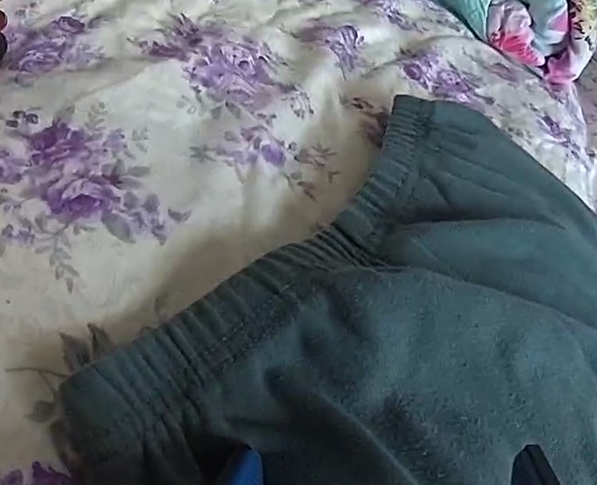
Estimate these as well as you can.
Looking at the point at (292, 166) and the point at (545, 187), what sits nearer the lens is the point at (292, 166).
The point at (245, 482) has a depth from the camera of 97 mm.
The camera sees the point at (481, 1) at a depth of 418 mm.
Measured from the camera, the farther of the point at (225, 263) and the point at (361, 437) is the point at (225, 263).
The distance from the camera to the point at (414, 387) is 130 mm.
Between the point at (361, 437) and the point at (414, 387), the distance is 24 mm.
